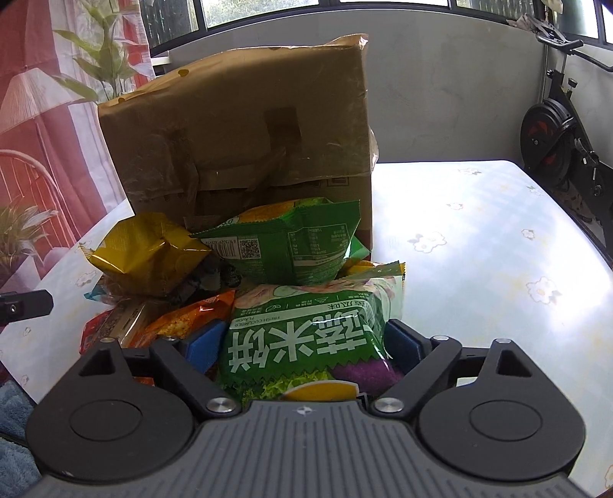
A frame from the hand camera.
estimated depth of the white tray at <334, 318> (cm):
not in the image
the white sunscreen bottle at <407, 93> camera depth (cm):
no white sunscreen bottle visible
